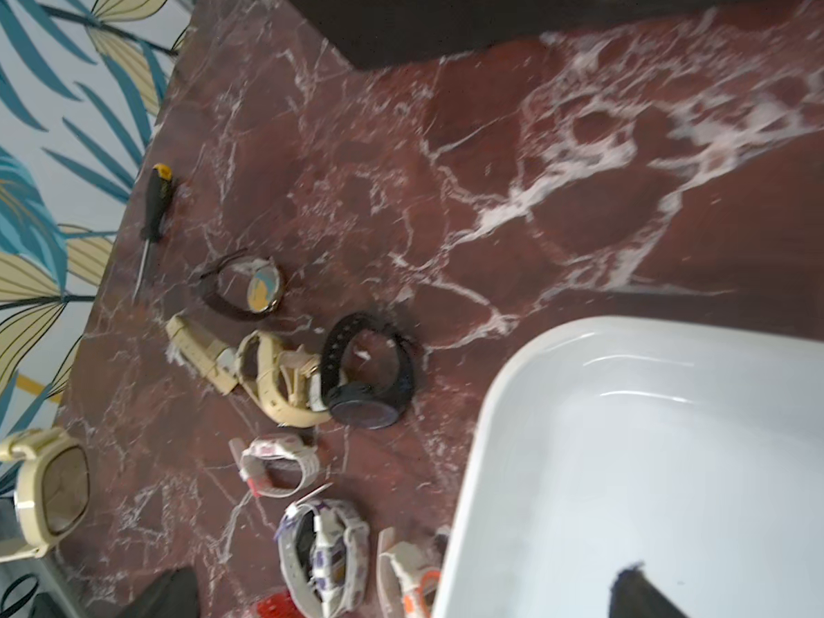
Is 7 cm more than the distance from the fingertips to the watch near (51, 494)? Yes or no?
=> No
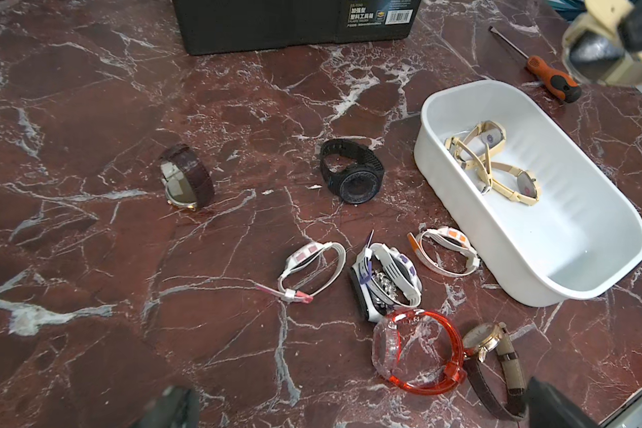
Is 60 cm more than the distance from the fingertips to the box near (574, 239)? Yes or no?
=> Yes
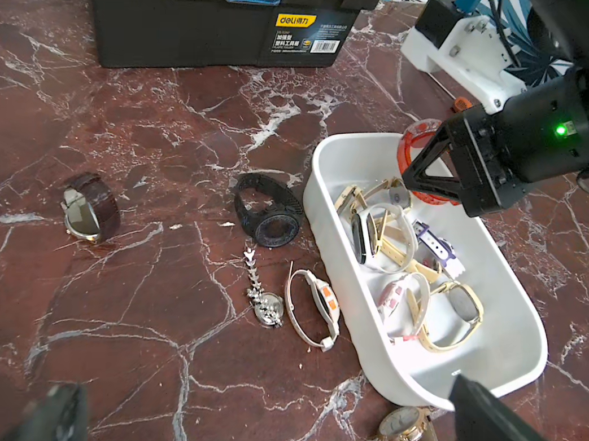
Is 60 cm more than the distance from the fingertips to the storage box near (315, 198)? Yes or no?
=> Yes
